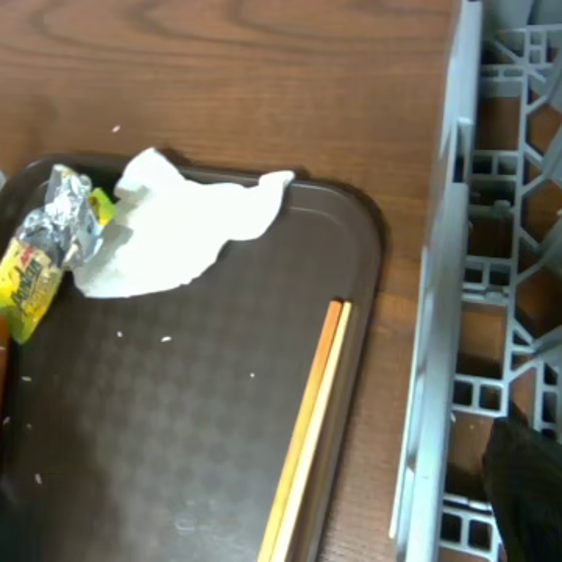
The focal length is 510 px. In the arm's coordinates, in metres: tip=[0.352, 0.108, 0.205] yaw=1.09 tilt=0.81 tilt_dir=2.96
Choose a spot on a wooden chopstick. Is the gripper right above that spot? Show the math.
Wooden chopstick: at (334, 306)
Spot straight below the gripper: (351, 456)
Offset right in the picture: about -0.004 m
Offset up in the picture: about 0.086 m
Picture right, in the arm's axes = (cos(yaw), sin(yaw)) = (cos(1.09), sin(1.09)) = (0.462, 0.887)
Picture up, in the arm's axes = (-sin(yaw), cos(yaw)) = (-0.887, 0.462)
Move = offset right * picture right + offset up * picture up = -0.004 * (0.462, 0.887) + 0.086 * (-0.887, 0.462) = (-0.078, 0.036) m
New position = tip + move = (0.352, 0.108) + (-0.078, 0.036) = (0.274, 0.144) m
Length of the move = sqrt((-0.078)^2 + 0.036^2) = 0.086 m
Lined up (within 0.02 m)? 0.086 >= 0.02, so no
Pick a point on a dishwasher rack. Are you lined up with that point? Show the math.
Dishwasher rack: at (561, 55)
Spot straight below the gripper: (351, 456)
Offset right in the picture: about 0.132 m
Offset up in the picture: about 0.210 m
Picture right, in the arm's axes = (cos(yaw), sin(yaw)) = (cos(1.09), sin(1.09)) = (0.462, 0.887)
Picture up, in the arm's axes = (-sin(yaw), cos(yaw)) = (-0.887, 0.462)
Move = offset right * picture right + offset up * picture up = 0.132 * (0.462, 0.887) + 0.210 * (-0.887, 0.462) = (-0.125, 0.214) m
New position = tip + move = (0.352, 0.108) + (-0.125, 0.214) = (0.227, 0.322) m
Length of the move = sqrt((-0.125)^2 + 0.214^2) = 0.248 m
Lined up (within 0.02 m)? 0.248 >= 0.02, so no
